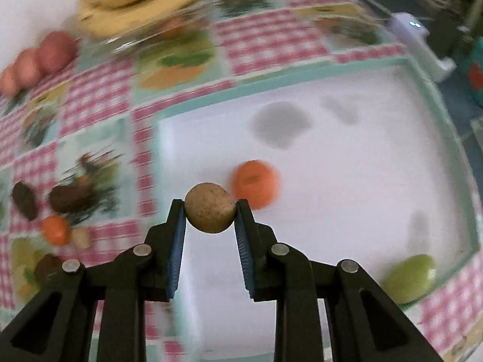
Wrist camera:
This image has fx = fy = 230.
More than 1.1 centimetres wide: is that true of the small round tan-brown fruit at <209, 207>? Yes or no? Yes.
closest to cam between the smaller orange fruit at <255, 184> and the small round tan-brown fruit at <209, 207>? Tell me briefly. the small round tan-brown fruit
